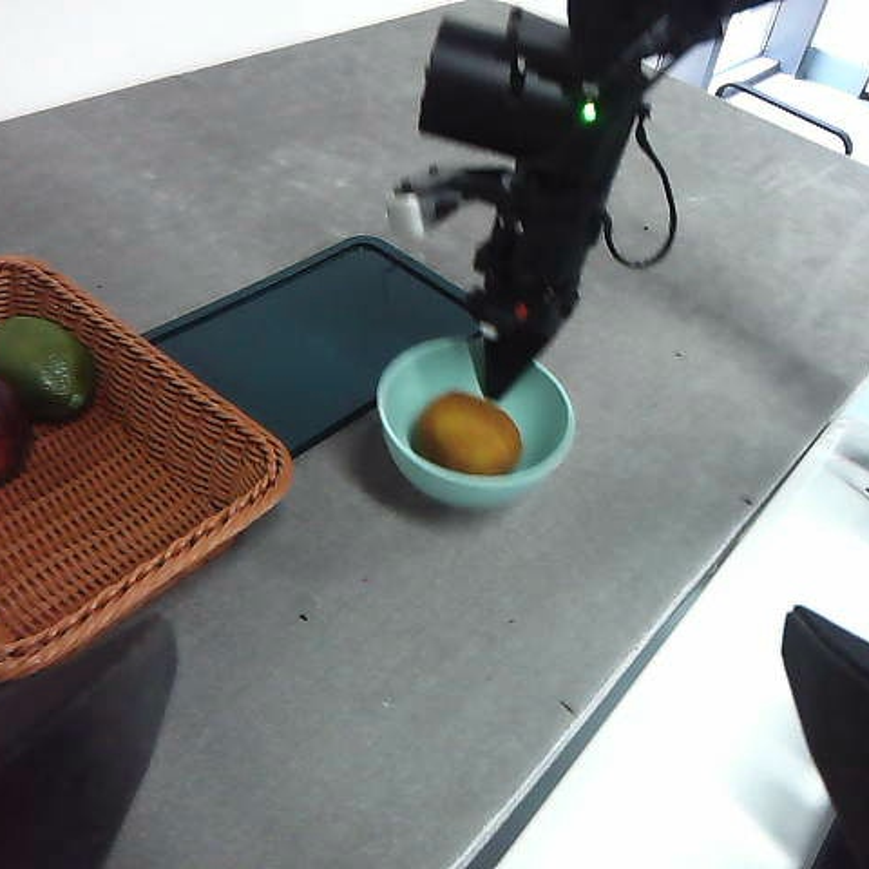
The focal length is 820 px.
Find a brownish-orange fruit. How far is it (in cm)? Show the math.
Position in the image: (462, 433)
Opposite edges: (421, 420), (520, 449)
Size in the image = √((520 - 421)² + (449 - 420)²) = 103 px
True size ≈ 6.7 cm
Depth = focal length × true size / size in the image = 820 × 6.7 / 103 = 53.3 cm
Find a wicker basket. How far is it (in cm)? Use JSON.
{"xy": [11, 574], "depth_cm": 45.9}
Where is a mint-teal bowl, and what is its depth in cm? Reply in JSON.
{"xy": [439, 366], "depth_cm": 56.3}
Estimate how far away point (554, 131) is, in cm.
41.3
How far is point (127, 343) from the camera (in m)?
0.521
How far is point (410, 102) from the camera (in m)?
0.962
